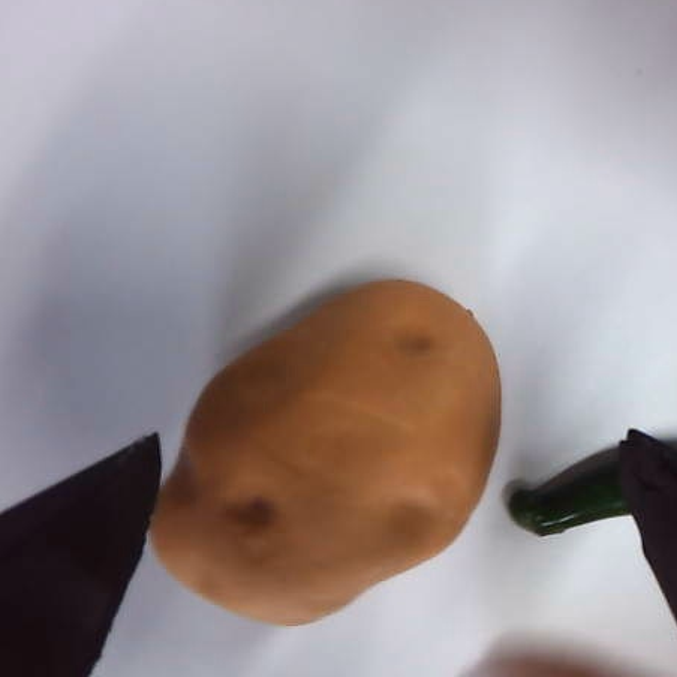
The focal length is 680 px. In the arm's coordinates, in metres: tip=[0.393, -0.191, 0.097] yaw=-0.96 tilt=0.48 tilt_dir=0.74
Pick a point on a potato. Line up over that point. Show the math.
Potato: at (330, 450)
Where the gripper would land: (396, 451)
Gap right in the image: about -0.014 m
Gap up in the image: about 0.000 m
Image right, in the arm's axes = (cos(yaw), sin(yaw)) = (cos(-0.96), sin(-0.96)) = (0.574, -0.819)
Image up, in the arm's axes = (-sin(yaw), cos(yaw)) = (0.819, 0.574)
Move = gap right * image right + gap up * image up = -0.014 * (0.574, -0.819) + 0.000 * (0.819, 0.574) = (-0.008, 0.011) m
Goal = tip + move = (0.393, -0.191) + (-0.008, 0.011) = (0.385, -0.180) m
Distance to move = sqrt((-0.008)^2 + 0.011^2) = 0.014 m
Lined up to begin with (within 0.02 m)? 0.014 < 0.02, so yes
